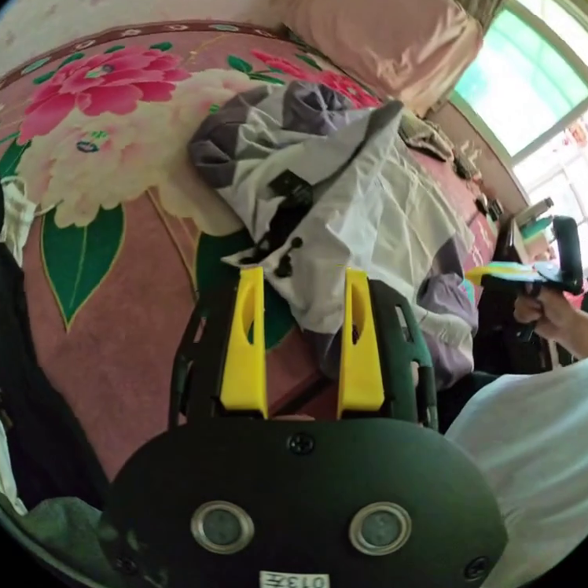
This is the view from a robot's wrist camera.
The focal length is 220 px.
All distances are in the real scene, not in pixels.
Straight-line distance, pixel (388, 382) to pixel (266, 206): 25.3 cm.
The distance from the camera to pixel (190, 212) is 28.2 cm.
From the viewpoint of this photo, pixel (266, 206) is 26.7 cm away.
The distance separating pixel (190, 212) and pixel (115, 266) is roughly 12.7 cm.
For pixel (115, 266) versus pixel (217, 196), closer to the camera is pixel (115, 266).
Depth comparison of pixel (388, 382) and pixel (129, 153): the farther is pixel (129, 153).
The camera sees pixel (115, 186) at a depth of 24.6 cm.
